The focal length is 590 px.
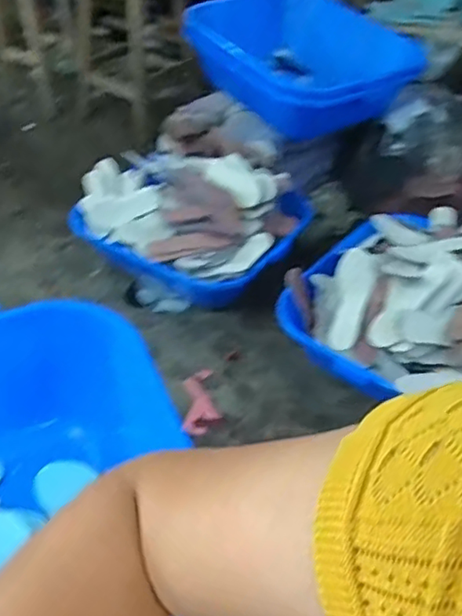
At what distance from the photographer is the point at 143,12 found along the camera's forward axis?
7.794ft

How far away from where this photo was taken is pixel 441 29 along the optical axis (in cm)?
181.5

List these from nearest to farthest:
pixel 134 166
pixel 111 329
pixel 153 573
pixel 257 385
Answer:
1. pixel 153 573
2. pixel 111 329
3. pixel 257 385
4. pixel 134 166

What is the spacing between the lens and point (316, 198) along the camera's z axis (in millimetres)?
1918

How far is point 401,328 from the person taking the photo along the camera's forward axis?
4.003ft

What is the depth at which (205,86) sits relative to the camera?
2.168 m

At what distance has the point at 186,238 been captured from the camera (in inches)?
62.09

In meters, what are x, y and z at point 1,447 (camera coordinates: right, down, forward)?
(-0.312, 0.189, 0.778)

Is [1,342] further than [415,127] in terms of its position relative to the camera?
No

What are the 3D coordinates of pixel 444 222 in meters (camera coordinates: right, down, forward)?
(0.546, -0.219, 1.552)

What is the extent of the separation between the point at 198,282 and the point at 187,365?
0.212 meters

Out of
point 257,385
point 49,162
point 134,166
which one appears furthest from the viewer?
point 49,162

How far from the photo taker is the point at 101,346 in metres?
0.764

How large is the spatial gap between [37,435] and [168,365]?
689 millimetres

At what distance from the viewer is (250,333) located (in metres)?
1.527

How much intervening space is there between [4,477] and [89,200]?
1109mm

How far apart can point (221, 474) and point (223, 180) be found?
1.490m

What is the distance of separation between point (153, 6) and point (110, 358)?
197.4cm

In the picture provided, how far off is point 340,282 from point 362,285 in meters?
0.072

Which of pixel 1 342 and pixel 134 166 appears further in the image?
pixel 134 166

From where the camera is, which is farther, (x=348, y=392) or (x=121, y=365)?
(x=348, y=392)

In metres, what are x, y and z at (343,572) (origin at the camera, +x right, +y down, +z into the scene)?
(0.038, 0.091, 0.202)

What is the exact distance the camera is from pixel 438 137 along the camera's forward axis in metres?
1.799
